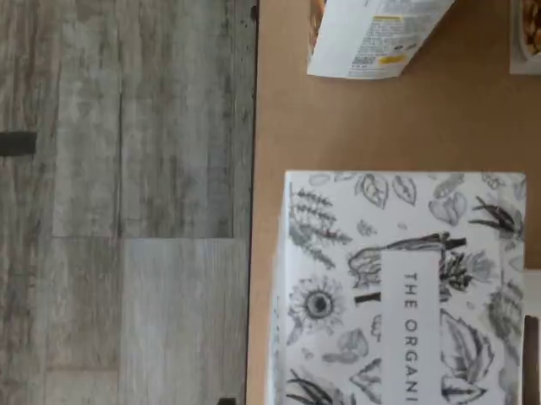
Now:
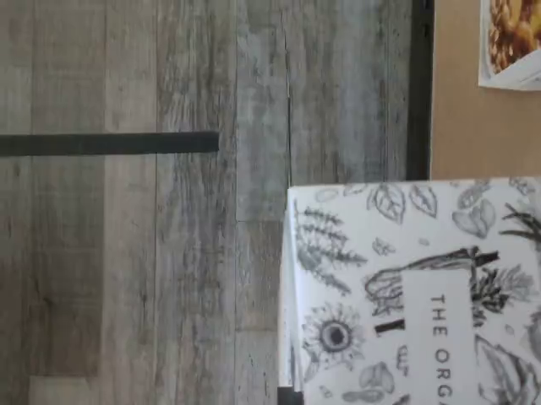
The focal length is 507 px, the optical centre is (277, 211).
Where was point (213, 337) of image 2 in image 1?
[19, 377]
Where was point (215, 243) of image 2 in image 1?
[26, 263]
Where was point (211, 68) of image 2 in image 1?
[31, 60]
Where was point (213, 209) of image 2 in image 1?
[25, 222]
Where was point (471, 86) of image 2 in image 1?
[299, 71]
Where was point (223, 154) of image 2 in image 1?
[40, 157]
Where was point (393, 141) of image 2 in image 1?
[241, 143]
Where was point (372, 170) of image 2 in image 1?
[216, 176]
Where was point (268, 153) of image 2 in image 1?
[94, 156]
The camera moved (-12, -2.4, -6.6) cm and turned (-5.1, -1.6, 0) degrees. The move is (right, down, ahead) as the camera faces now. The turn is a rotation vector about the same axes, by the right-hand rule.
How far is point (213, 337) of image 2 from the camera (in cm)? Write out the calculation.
Match in image 1: (19, 377)
Lens distortion: small
With the camera's turn undone = (19, 377) rotated by (5.1, 1.6, 0) degrees = (43, 326)
Parallax in x = 43 - 213 = -170 px
Pixels from centre = 43 - 277 = -234 px
Depth = (focal length * move right - pixels from centre * move ahead) / parallax = (507 * (-12) - (-234) * (-6.6)) / (-170) = (-6084 - 1544.4) / (-170) = -7628.4 / (-170) = 44.9 cm
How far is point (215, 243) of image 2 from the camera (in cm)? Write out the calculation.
Match in image 1: (26, 263)
Lens distortion: small
With the camera's turn undone = (26, 263) rotated by (5.1, 1.6, 0) degrees = (45, 217)
Parallax in x = 45 - 215 = -170 px
Pixels from centre = 45 - 277 = -232 px
Depth = (focal length * move right - pixels from centre * move ahead) / parallax = (507 * (-12) - (-232) * (-6.6)) / (-170) = (-6084 - 1531.2) / (-170) = -7615.2 / (-170) = 44.8 cm
